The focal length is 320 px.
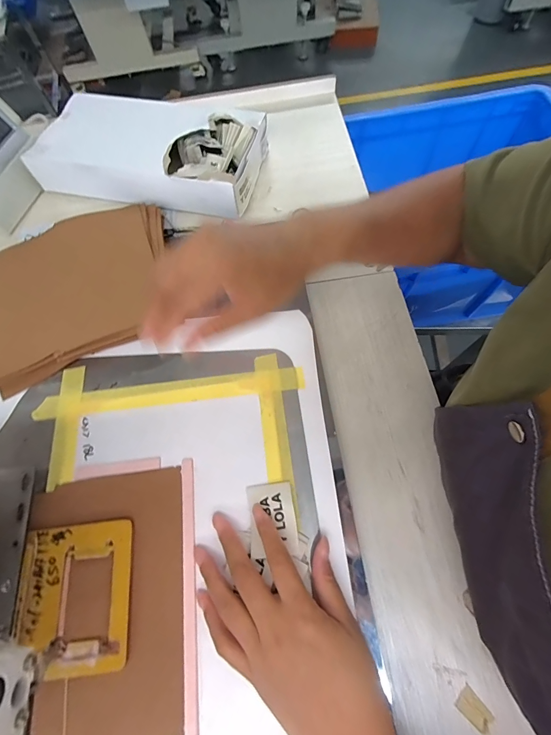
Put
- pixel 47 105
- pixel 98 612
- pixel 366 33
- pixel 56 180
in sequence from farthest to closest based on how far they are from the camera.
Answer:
1. pixel 366 33
2. pixel 47 105
3. pixel 56 180
4. pixel 98 612

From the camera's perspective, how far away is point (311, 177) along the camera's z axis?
0.476 metres

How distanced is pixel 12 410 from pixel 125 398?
0.121m

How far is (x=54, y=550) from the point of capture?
0.282 m

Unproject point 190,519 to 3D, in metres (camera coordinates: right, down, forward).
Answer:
(-0.076, 0.137, 0.290)

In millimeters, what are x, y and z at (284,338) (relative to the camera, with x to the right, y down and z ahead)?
(9, -32, 350)

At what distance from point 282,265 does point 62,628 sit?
1.103ft

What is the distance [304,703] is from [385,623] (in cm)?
9.6

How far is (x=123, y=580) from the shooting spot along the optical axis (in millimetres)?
276

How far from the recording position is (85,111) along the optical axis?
0.463 meters

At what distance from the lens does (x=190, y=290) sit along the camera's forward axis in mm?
221

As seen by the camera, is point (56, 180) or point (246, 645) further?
point (56, 180)

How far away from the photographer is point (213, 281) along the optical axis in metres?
0.219

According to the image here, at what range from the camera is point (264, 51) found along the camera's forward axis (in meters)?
1.984

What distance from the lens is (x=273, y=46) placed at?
1.972 meters

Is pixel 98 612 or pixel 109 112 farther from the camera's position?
pixel 109 112

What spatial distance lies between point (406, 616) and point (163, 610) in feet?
0.668

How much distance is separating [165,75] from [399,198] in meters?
2.614

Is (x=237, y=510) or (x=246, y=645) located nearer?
(x=246, y=645)

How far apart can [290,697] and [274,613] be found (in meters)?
0.047

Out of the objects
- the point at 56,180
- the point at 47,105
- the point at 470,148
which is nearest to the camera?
the point at 56,180

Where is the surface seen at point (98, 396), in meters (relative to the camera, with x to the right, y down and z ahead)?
(-0.187, 0.030, 0.339)

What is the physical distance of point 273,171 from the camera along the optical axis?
1.590 feet
